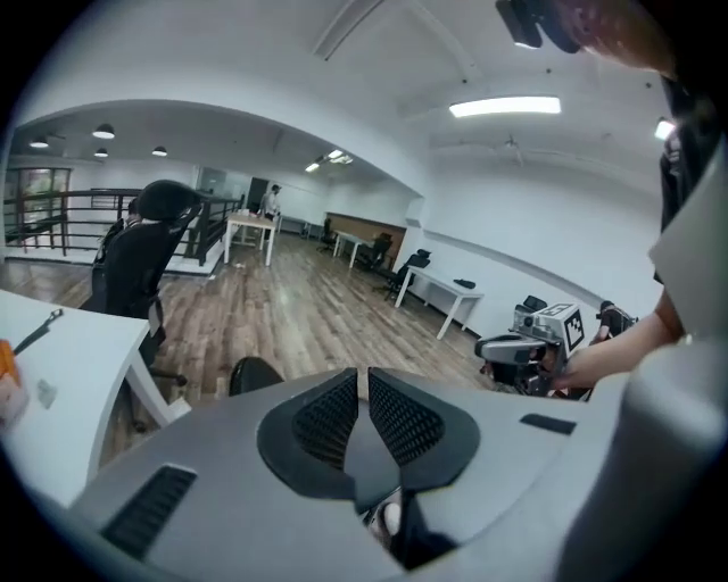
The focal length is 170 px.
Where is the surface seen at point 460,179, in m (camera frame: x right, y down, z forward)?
(1.837, -2.058, 2.679)

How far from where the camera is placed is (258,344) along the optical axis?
4.002ft

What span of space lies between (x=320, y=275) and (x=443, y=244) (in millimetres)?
2466

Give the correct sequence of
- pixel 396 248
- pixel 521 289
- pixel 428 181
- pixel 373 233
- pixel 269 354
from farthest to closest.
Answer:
pixel 373 233 > pixel 396 248 > pixel 428 181 > pixel 521 289 > pixel 269 354

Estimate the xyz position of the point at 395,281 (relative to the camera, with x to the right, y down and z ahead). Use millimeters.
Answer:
(583, -110, 3069)

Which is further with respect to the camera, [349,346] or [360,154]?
[360,154]

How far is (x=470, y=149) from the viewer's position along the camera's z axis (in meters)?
2.308

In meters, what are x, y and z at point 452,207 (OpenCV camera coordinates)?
(1.686, -1.518, 2.868)

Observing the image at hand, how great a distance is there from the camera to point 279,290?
7.122ft

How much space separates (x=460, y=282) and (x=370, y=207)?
3.636 metres

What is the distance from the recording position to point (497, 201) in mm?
2201

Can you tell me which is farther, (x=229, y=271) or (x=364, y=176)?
(x=364, y=176)

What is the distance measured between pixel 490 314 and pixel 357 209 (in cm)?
486.7

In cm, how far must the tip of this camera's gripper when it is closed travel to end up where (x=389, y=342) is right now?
185.1

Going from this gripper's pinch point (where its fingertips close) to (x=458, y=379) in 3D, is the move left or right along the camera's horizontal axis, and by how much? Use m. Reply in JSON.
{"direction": "right", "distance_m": 0.980}

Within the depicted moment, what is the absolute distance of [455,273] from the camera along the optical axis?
292.4 cm

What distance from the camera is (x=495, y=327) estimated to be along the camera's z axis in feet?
7.611

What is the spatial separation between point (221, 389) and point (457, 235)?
363.4cm

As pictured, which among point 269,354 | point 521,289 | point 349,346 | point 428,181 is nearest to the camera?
point 269,354

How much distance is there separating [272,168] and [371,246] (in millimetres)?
4777

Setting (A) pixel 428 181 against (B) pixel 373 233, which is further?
(B) pixel 373 233

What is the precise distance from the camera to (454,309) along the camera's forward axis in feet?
6.648

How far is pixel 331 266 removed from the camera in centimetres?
408.8

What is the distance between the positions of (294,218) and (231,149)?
3.390 metres

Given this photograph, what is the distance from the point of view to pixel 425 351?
1.860m

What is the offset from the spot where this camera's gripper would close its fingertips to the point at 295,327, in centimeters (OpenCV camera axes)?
(-67.1, 34.5, 147.9)

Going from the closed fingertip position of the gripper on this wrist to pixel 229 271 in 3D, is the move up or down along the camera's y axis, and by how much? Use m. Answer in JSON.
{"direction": "up", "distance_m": 0.294}
